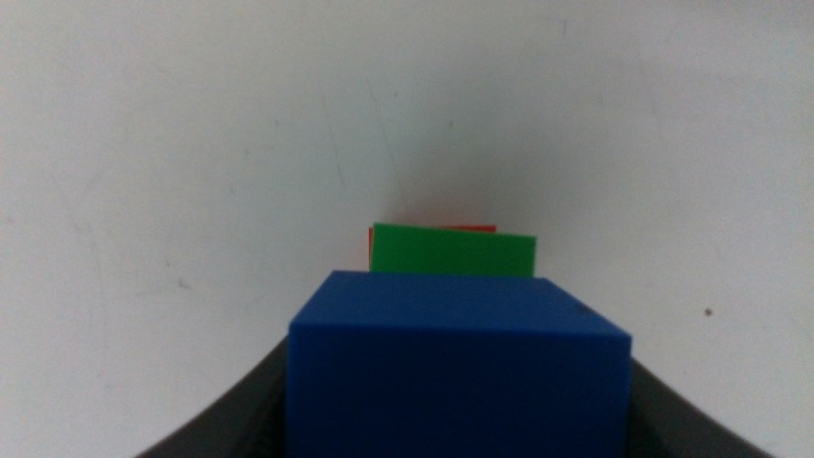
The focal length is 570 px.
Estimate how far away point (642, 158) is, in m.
0.281
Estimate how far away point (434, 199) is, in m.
0.271
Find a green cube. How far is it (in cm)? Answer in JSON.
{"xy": [452, 249], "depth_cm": 17.8}
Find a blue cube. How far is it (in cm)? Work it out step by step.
Location: (458, 370)
Edge pixels: (288, 364), (630, 364)
Apparent size = 630 - 288 = 342 px
Actual size ~ 5.7 cm
Depth = focal length * actual size / apparent size = 570 * 5.7 / 342 = 9.5 cm
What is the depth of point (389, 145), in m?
0.272
